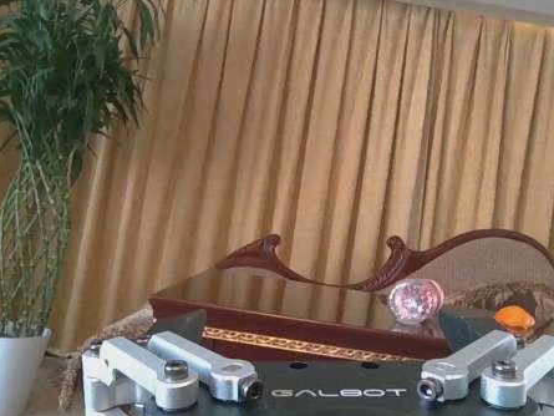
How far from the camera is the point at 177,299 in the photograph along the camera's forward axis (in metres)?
0.635

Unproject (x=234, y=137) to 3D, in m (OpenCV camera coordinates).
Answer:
(-0.240, -0.402, 2.812)

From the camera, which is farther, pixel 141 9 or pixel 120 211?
pixel 120 211

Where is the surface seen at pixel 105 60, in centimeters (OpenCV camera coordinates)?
(-73.0, -62.9, 210.8)

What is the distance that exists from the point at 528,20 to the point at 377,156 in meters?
1.225

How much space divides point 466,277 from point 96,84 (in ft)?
5.935

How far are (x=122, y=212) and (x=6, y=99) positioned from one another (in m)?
0.838

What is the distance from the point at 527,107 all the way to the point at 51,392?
294.5 cm

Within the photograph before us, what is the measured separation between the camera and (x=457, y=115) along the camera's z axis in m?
2.807

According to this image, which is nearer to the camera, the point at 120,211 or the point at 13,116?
the point at 13,116

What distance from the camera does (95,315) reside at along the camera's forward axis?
277.9 cm

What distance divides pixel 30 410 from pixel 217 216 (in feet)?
4.184

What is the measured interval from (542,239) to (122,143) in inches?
96.73

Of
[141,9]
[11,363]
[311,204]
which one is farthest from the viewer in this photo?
[311,204]

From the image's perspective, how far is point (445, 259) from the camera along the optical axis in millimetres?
2216

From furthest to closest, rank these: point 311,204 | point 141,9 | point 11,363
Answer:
point 311,204
point 141,9
point 11,363

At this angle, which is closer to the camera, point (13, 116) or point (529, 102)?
point (13, 116)

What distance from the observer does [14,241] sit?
2175 mm

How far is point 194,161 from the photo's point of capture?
280.8 centimetres

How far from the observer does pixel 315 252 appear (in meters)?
2.757

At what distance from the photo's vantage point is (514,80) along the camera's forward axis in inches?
111.71

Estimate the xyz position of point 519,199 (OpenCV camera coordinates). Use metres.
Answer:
(1.430, -0.047, 2.817)

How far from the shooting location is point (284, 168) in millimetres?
2790
